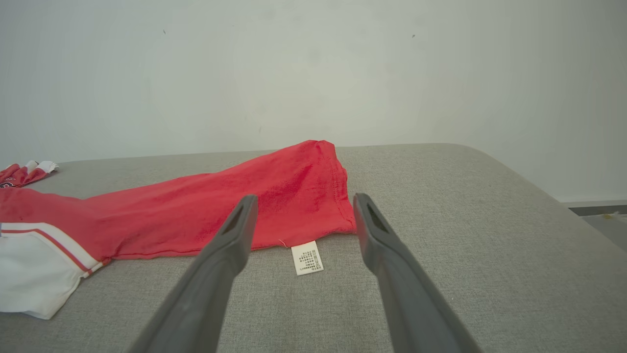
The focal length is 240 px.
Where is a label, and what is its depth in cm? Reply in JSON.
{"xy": [306, 257], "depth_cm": 24.0}
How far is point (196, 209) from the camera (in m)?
0.26
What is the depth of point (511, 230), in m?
0.26
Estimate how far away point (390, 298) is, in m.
0.07
